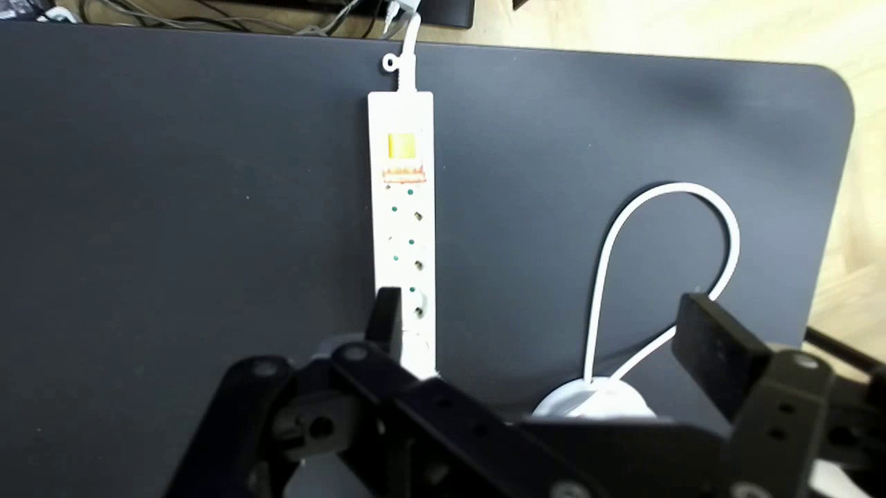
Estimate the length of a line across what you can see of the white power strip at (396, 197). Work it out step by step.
True size ≈ 5.2 cm
Endpoints: (371, 198), (434, 197)
Size in the image = sqrt((434 - 371)^2 + (198 - 197)^2) = 63 px
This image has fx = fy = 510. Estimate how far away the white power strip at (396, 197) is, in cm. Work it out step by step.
Depth = focal length * true size / size in the image = 510 * 5.2 / 63 = 42.1 cm
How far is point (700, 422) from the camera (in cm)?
54.5
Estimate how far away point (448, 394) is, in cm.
9.4
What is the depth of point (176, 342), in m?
0.450
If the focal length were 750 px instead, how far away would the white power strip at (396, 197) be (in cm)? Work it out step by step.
Depth = focal length * true size / size in the image = 750 * 5.2 / 63 = 61.9 cm
